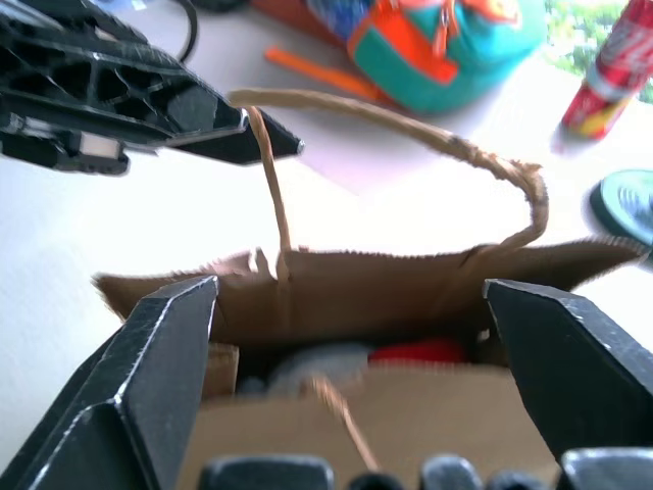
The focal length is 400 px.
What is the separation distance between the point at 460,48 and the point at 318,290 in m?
0.321

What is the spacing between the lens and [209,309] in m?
0.100

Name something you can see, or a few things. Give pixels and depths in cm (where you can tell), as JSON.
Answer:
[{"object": "paper bag", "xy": [357, 296], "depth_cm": 18.3}, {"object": "red plush toy", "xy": [420, 353]}, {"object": "greyish fuzzy toy", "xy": [321, 365]}]

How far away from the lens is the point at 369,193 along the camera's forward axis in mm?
364

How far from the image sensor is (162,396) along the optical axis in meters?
0.067

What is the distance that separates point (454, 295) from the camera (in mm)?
185

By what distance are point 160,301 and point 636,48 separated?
1.578 ft

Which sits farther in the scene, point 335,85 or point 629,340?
point 335,85

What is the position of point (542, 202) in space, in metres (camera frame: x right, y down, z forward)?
(0.075, -0.015, 0.135)

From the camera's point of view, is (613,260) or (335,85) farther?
(335,85)

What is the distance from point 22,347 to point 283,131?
240mm

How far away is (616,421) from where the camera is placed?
0.201 ft

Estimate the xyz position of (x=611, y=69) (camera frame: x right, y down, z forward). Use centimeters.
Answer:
(28.8, -17.4, 39.0)

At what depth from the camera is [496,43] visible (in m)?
0.392

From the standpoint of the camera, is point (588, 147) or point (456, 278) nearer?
point (456, 278)

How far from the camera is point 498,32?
0.385 m

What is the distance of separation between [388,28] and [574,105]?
8.71 inches

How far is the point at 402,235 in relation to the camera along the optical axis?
0.336 meters
